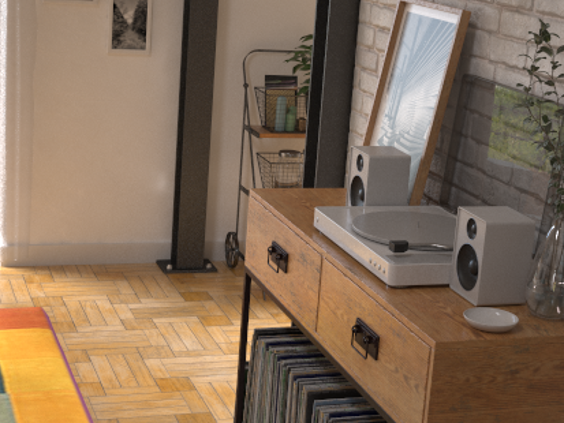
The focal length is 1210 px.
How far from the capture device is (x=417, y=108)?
328cm

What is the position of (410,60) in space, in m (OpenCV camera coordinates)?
(0.36, -0.42, 3.37)

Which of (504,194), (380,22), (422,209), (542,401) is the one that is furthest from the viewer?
(380,22)

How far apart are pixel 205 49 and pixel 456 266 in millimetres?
3216

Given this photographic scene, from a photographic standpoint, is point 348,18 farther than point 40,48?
No

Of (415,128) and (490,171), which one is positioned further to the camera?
(415,128)

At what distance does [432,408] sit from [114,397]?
221 cm

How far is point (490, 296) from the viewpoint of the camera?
2.56 metres

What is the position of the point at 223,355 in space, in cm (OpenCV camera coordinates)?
(-23, 58, 485)

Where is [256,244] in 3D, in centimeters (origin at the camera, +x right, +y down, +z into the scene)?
(-7, 9, 344)

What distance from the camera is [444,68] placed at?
3170 mm

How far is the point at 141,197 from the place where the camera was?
5921mm

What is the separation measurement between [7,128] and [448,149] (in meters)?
2.99

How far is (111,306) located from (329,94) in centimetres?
184

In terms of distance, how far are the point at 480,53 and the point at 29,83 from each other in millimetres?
2970

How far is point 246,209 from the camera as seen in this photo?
6.11 metres

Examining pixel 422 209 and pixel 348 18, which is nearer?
pixel 422 209

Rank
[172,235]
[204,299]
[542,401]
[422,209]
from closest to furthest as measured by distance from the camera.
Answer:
[542,401], [422,209], [204,299], [172,235]

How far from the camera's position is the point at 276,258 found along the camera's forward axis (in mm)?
3187

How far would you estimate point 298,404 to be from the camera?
317cm

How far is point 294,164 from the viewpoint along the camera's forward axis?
223 inches

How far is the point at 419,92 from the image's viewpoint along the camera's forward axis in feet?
10.8

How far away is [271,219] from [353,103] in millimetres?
795
